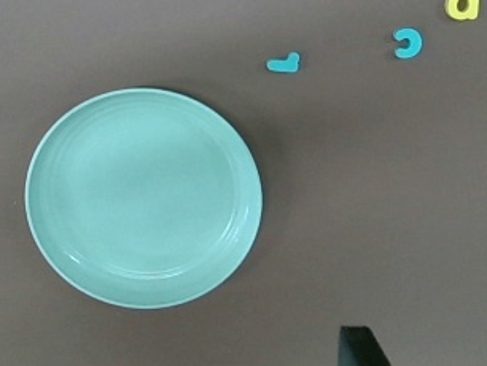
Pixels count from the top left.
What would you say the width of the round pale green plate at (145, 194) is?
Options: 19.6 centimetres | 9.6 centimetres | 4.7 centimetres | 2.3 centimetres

19.6 centimetres

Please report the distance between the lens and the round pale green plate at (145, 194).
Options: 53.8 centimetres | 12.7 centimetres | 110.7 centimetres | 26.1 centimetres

53.8 centimetres

